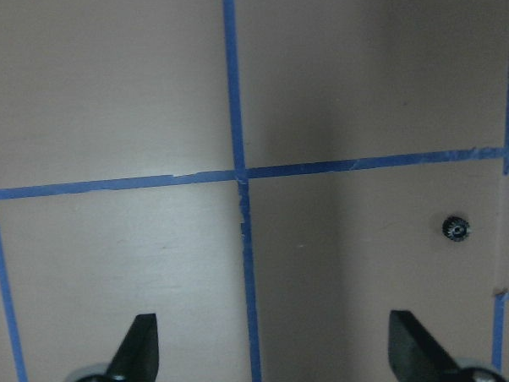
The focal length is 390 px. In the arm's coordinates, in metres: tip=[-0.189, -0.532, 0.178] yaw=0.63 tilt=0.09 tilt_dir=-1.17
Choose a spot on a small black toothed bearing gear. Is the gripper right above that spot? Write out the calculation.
Small black toothed bearing gear: at (457, 230)
Where the gripper would land: (259, 206)
Error right in the image ~ 0.175 m
Error up in the image ~ -0.022 m
Image right, in the arm's axes = (cos(yaw), sin(yaw)) = (cos(0.63), sin(0.63)) = (0.808, 0.589)
Image up, in the arm's axes = (-sin(yaw), cos(yaw)) = (-0.589, 0.808)
Move = error right * image right + error up * image up = 0.175 * (0.808, 0.589) + (-0.022) * (-0.589, 0.808) = (0.154, 0.085) m
New position = tip + move = (-0.189, -0.532) + (0.154, 0.085) = (-0.035, -0.447) m
Length of the move = sqrt(0.154**2 + 0.085**2) = 0.176 m
Lined up (within 0.02 m)? 0.176 >= 0.02, so no
